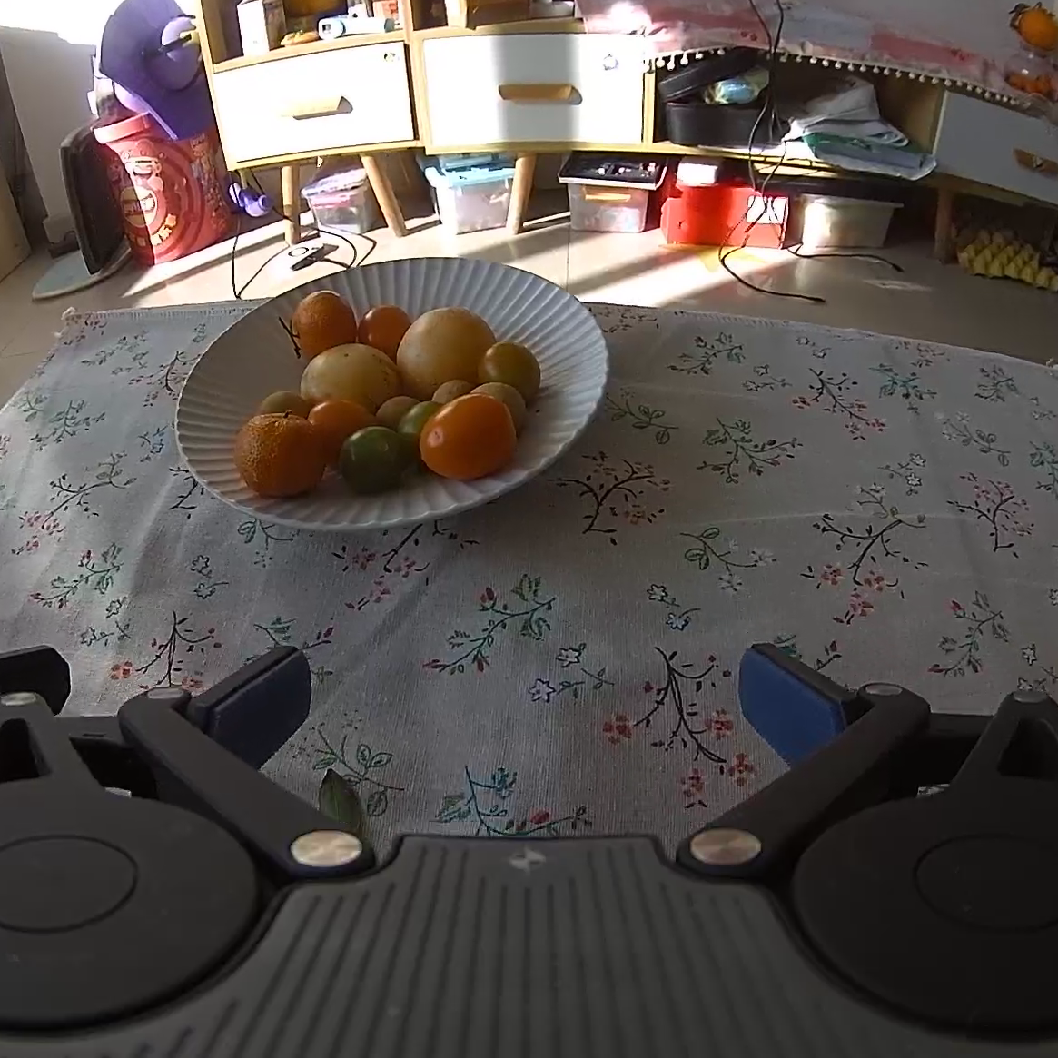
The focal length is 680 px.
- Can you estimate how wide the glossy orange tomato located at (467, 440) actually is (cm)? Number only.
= 3.7
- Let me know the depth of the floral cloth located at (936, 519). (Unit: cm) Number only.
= 27.9
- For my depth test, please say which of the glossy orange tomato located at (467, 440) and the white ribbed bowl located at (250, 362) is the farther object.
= white ribbed bowl
